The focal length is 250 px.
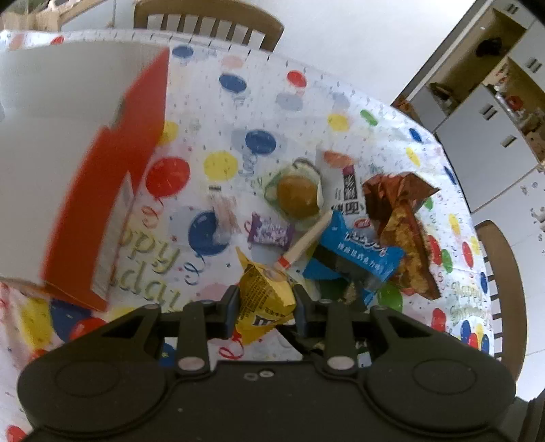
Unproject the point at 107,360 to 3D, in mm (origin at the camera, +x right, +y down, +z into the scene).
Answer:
(-44, 35, 53)

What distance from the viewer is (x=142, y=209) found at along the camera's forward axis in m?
0.208

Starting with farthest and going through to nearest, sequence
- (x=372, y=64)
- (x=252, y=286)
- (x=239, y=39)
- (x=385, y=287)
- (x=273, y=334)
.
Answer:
(x=372, y=64)
(x=239, y=39)
(x=385, y=287)
(x=273, y=334)
(x=252, y=286)

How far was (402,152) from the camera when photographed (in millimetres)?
406

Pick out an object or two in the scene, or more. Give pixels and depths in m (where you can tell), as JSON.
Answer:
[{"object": "red cardboard box", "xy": [102, 190], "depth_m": 0.131}, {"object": "clear candy wrapper", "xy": [223, 211]}, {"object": "white sachet", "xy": [347, 184], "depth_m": 0.246}, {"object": "purple candy", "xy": [271, 233], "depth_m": 0.235}, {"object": "stick snack", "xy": [307, 240], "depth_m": 0.230}]

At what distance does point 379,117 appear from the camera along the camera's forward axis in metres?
0.434

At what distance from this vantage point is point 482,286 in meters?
0.344

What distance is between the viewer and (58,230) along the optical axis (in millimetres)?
86

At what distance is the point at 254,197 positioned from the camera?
0.831 ft

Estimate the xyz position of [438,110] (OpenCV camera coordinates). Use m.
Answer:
(1.732, -1.231, 1.925)

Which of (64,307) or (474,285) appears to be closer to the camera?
(64,307)

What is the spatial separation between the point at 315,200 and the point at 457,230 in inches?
13.28

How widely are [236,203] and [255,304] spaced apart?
0.126 metres

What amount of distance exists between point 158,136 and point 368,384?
27.2cm

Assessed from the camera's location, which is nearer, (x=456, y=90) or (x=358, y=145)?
(x=358, y=145)

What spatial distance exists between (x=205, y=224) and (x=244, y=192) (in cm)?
5.4

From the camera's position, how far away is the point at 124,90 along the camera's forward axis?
196 millimetres

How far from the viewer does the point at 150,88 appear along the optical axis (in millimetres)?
160
